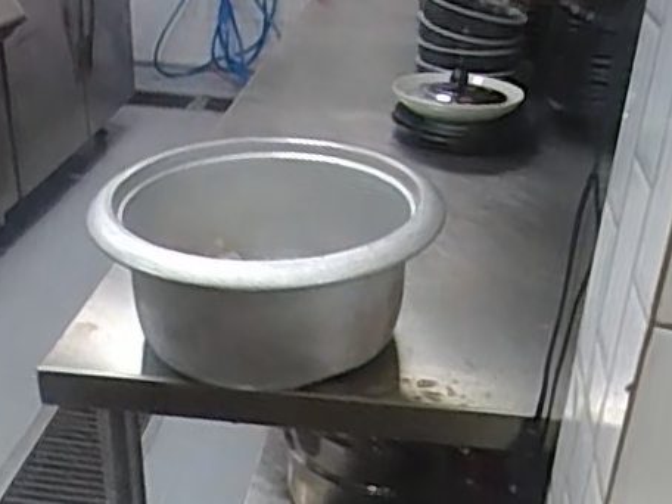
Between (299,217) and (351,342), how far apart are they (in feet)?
0.829

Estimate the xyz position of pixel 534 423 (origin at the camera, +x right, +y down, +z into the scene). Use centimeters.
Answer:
(15.7, 13.6, 69.8)

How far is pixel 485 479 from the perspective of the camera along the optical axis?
1.321 metres

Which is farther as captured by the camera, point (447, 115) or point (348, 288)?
point (447, 115)

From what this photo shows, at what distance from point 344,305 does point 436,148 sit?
71.2 cm

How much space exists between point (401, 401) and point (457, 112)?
0.658 metres

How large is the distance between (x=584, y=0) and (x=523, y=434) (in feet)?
3.802

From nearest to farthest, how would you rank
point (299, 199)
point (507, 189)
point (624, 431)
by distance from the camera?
1. point (624, 431)
2. point (299, 199)
3. point (507, 189)

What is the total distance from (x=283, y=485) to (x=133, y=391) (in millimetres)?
895

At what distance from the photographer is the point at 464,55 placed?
150.5 cm

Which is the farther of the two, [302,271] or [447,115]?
[447,115]

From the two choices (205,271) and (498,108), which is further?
(498,108)

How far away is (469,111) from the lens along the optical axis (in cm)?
129.6

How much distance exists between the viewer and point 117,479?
839 millimetres

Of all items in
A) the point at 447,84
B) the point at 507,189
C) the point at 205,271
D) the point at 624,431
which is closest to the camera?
the point at 624,431

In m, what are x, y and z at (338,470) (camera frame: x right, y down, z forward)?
(0.004, 0.354, 1.423)

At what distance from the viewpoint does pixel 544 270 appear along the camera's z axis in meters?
0.954

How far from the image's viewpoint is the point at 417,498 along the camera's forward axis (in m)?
1.383

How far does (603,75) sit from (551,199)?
27.5cm

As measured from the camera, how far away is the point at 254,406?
28.96 inches

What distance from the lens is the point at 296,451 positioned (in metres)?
1.524

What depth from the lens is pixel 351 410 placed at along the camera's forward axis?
0.731 meters

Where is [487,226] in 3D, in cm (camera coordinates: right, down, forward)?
(18.8, -3.2, 109.6)
